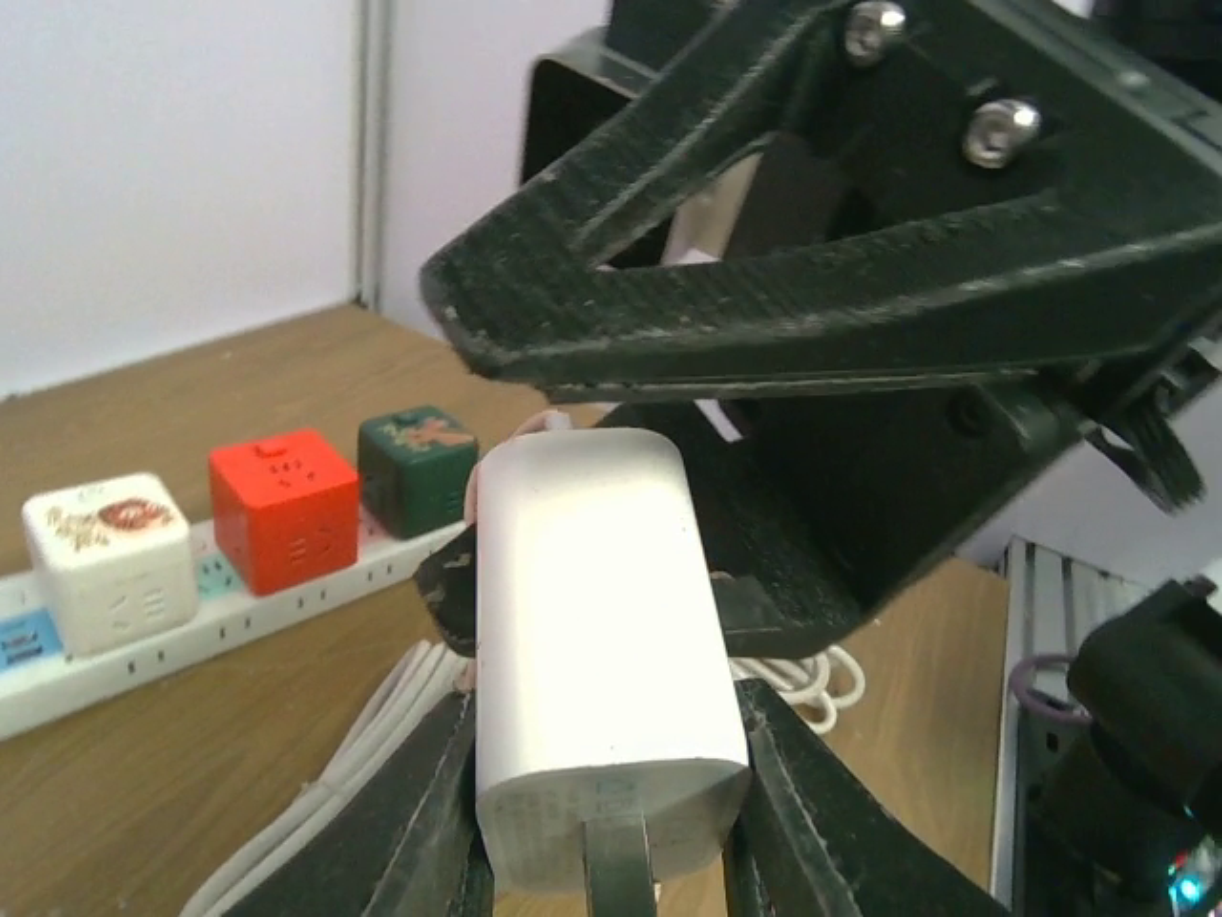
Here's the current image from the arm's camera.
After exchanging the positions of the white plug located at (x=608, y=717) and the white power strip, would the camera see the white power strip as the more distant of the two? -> no
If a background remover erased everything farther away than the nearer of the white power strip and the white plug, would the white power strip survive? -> no
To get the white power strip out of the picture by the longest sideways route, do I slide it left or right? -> right
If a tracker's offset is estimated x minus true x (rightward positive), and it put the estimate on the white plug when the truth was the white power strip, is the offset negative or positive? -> positive
